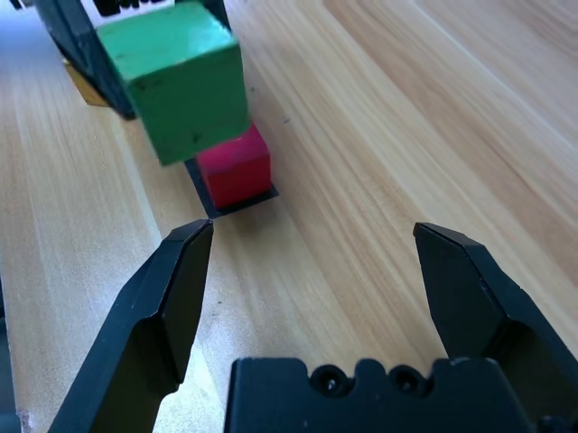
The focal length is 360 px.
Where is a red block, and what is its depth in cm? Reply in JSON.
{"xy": [233, 167], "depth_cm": 20.4}
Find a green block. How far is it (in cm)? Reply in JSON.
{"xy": [175, 58], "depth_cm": 11.5}
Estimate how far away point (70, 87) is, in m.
0.285
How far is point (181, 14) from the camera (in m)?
0.132
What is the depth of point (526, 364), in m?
0.077
